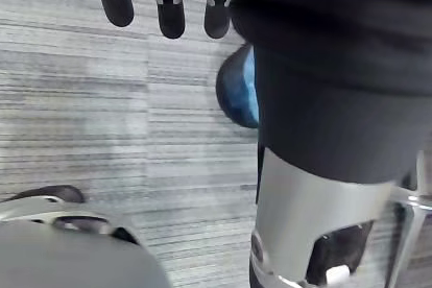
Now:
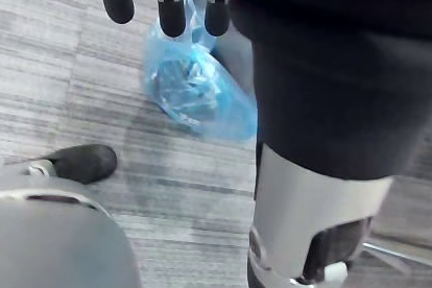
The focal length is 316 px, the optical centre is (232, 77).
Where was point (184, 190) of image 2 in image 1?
hidden
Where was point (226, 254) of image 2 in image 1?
hidden
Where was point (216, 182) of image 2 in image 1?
hidden
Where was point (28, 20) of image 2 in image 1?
[102, 61]
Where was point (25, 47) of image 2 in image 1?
[106, 87]
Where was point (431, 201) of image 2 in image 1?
out of view
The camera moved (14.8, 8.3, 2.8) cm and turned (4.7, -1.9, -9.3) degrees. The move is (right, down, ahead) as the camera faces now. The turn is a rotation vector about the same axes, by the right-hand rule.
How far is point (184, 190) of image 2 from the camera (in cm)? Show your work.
In image 1: hidden, so can't triangulate
Depth by eye: about 62.6 cm
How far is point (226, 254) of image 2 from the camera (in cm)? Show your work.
In image 1: hidden, so can't triangulate
Depth by eye: about 63.9 cm
